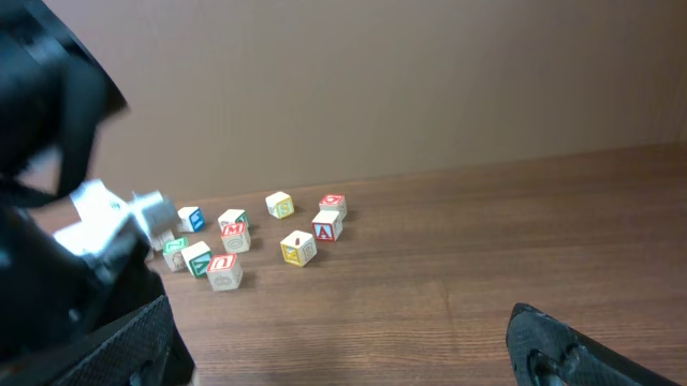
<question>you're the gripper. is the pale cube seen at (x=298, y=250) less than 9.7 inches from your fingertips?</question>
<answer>No.</answer>
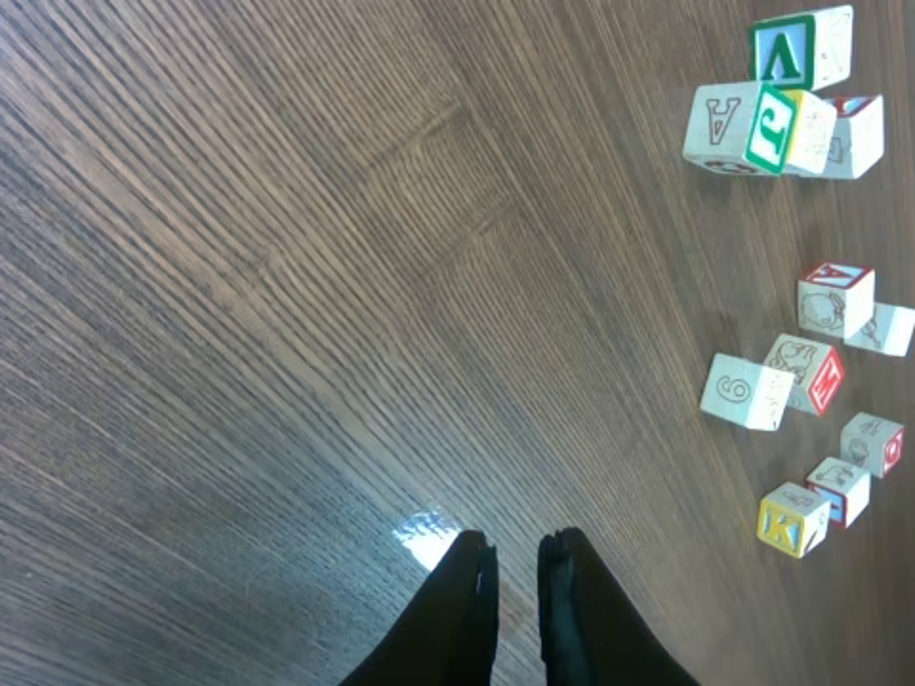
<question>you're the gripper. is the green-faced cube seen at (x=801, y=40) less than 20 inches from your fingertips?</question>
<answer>Yes.</answer>
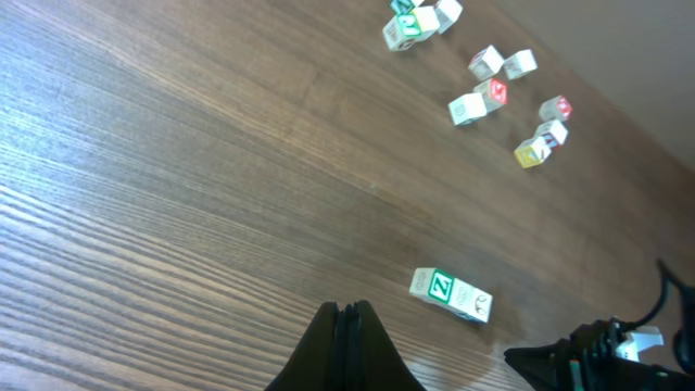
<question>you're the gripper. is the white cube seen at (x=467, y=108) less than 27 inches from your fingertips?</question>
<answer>Yes.</answer>
